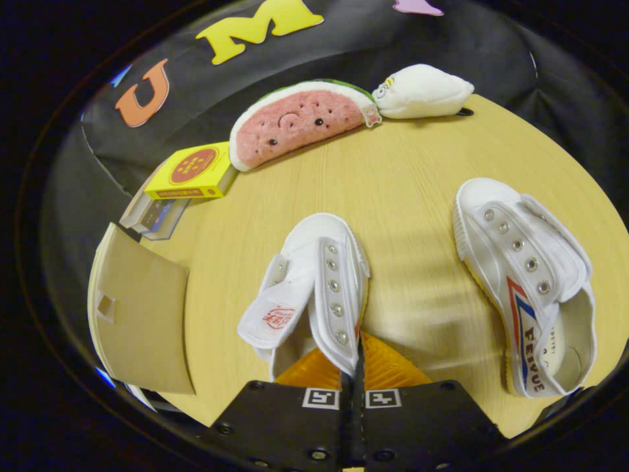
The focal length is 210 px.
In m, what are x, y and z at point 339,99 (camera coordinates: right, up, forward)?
(0.027, 0.267, 0.287)

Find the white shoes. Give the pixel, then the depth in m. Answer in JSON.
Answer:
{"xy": [523, 275], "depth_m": 0.078}

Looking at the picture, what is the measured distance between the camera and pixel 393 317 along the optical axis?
0.151m

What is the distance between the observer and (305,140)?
1.156 ft

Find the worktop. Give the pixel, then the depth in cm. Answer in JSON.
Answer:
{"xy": [406, 196], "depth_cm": 22.1}

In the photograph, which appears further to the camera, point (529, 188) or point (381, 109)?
point (381, 109)

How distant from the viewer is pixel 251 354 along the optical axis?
0.595 ft

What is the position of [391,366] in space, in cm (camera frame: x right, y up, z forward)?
(3.7, -8.3, 8.8)

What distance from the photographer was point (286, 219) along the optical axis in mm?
286

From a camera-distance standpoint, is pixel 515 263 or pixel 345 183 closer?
pixel 515 263

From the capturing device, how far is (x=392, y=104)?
280 millimetres

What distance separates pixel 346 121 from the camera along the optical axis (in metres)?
0.323

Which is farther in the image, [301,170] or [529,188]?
[301,170]

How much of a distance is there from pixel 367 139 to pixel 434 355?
378 mm

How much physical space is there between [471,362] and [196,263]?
406mm

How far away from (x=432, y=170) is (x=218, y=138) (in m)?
0.688

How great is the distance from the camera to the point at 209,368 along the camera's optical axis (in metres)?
0.192

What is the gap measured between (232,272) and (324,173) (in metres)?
0.214

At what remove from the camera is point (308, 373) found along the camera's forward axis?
9.0 centimetres
